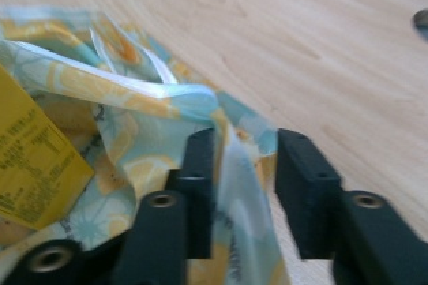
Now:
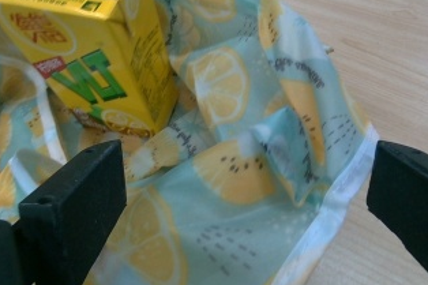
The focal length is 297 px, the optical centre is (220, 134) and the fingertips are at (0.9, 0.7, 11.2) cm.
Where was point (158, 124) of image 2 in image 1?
[43, 221]
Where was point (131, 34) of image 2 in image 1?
out of view
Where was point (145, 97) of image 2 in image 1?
[6, 203]
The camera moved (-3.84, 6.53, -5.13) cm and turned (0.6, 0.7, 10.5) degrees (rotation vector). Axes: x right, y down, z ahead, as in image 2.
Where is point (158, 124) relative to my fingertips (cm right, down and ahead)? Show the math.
Same point in image 1: (43, 221)
Lens distortion: small
With the camera's turn undone = (43, 221) rotated by (-0.6, -0.7, -10.5) degrees = (57, 257)
Shift in y = 257 - 124 = 133 px
Pixels from centre = 257 - 134 = 123 px
Depth = (focal length * move down - pixels from centre * move ahead) / shift = (297 * 6.53 - 123 * (-5.13)) / 133 = (1939.41 - (-630.99)) / 133 = 2570.4 / 133 = 19.3 cm
Right of the camera = (x - centre x) * depth / focal length = (158 - 220) * 19.3 / 297 = -4.0 cm
Down from the camera = (y - centre y) * depth / focal length = (124 - 134) * 19.3 / 297 = -0.6 cm
From the fingertips = (right, down, depth) - fingertips = (-4.0, -0.6, 19.3) - (0.9, 0.7, 11.2) = (-4.9, -1.3, 8.1) cm
Between the fingers? no
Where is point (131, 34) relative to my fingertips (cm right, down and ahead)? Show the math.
Same point in image 1: out of view, so can't triangulate
Estimated depth ~ 13.9 cm
Right of the camera = (x - centre x) * depth / focal length = (131 - 220) * 13.9 / 297 = -4.2 cm
Down from the camera = (y - centre y) * depth / focal length = (34 - 134) * 13.9 / 297 = -4.7 cm
From the fingertips = (right, down, depth) - fingertips = (-4.2, -4.7, 13.9) - (0.9, 0.7, 11.2) = (-5.1, -5.4, 2.7) cm
Between the fingers? no
